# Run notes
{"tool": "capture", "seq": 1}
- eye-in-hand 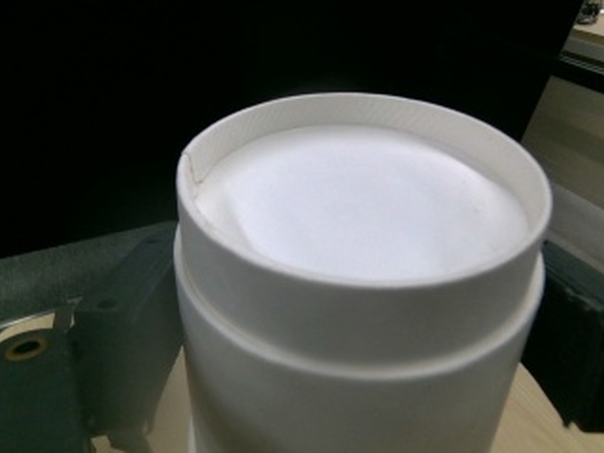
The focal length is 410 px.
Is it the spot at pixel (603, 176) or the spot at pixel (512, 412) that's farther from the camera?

spot at pixel (603, 176)

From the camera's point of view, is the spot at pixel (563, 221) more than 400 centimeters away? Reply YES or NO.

NO

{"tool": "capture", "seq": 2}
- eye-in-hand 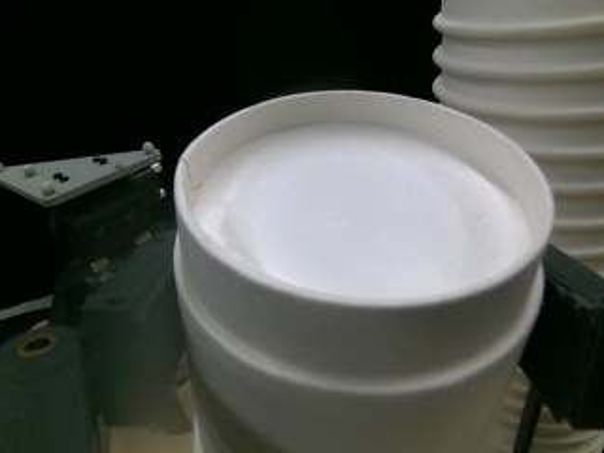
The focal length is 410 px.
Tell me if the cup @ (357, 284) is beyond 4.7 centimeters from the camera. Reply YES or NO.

YES

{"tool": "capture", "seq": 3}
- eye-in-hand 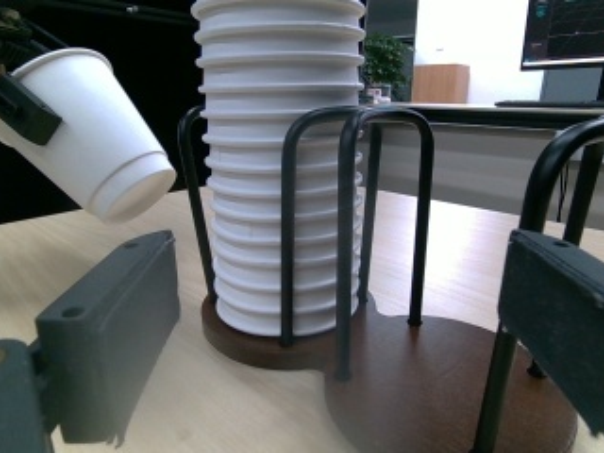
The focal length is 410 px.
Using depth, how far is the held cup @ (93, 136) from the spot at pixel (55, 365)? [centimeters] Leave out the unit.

22

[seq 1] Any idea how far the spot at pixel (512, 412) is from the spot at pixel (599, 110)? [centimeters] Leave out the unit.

127

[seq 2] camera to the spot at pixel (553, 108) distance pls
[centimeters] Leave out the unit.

12

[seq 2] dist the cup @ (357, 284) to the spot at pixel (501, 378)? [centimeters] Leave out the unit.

3

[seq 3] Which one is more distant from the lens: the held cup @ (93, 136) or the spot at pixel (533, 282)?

held cup @ (93, 136)

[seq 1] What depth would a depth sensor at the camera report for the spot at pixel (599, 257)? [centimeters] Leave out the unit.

158

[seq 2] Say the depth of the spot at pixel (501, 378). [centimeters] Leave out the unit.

7

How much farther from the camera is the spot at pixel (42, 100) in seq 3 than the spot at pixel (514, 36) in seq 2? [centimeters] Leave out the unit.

13

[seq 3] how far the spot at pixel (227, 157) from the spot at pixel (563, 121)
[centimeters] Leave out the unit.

122

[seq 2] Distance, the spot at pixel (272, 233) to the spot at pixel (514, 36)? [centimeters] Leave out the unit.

10

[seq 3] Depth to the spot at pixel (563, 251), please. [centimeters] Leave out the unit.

8

